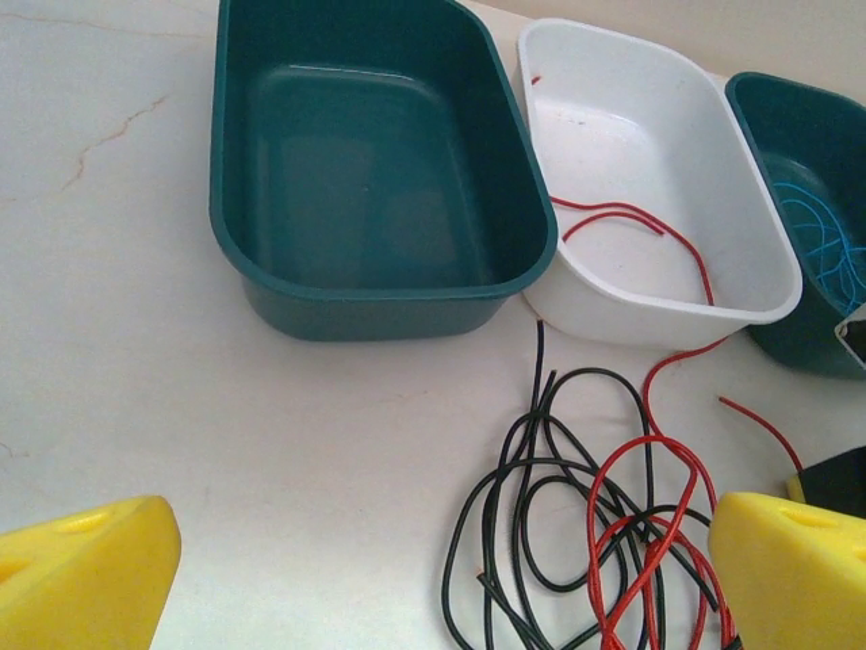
Say someone nudges the white bowl at (632, 125) straight toward the middle of the picture. Would it slide right or left?
=> Left.
Where would you grab the white bowl at (632, 125), its left or right side, to pull it in toward the middle of the image?
=> Left.
